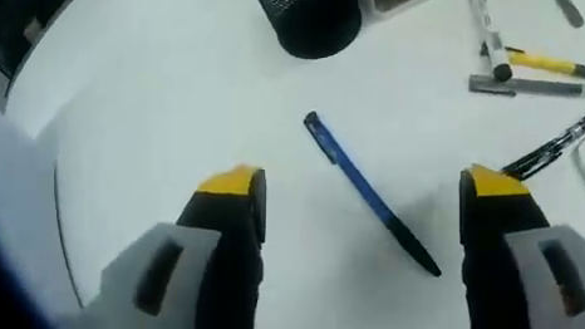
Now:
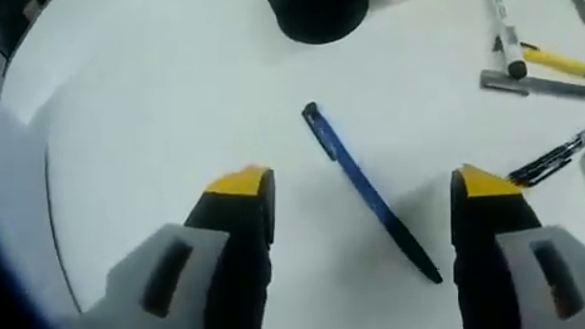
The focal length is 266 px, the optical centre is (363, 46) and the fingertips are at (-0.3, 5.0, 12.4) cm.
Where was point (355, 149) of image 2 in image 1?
[354, 154]
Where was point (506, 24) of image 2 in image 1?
[490, 30]
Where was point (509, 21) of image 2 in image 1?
[493, 28]
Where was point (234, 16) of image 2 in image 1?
[235, 35]
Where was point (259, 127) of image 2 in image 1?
[262, 137]
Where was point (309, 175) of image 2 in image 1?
[311, 178]
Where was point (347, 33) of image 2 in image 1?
[342, 47]
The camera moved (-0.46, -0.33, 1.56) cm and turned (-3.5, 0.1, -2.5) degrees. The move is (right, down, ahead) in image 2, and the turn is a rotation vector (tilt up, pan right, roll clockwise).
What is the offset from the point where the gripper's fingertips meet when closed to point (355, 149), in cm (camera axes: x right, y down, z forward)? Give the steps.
Match in image 1: (354, 154)
Lens distortion: small
Without the rotation = (354, 154) rotated by (3.5, -0.1, 2.5) degrees = (349, 135)
Disparity in y = 135 − 149 = -14 px
Pixels from centre = 135 − 46 = 89 px
Depth = (focal length × move down − pixels from centre × move ahead) ÷ disparity = (266 × (-0.33) − 89 × 1.56) ÷ (-14) = (-87.78 − 138.84) ÷ (-14) = -226.62 ÷ (-14) = 16.2 cm
Right of the camera ≈ -0.5 cm
Down from the camera ≈ 6.6 cm
Offset = (right, down, depth) − fingertips = (-0.5, 6.6, 16.2) − (-0.3, 5.0, 12.4) = (-0.2, 1.6, 3.8) cm
Would the fingertips close on that exact spot? no
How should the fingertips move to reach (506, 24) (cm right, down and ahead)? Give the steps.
Match in image 1: (490, 30)
Lens distortion: too large to triangulate
Estimated depth ≈ 17.9 cm
Right of the camera ≈ 10.8 cm
Down from the camera ≈ -1.6 cm
Offset = (right, down, depth) − fingertips = (10.8, -1.6, 17.9) − (-0.3, 5.0, 12.4) = (11.1, -6.6, 5.5) cm
Would the fingertips close on that exact spot? no
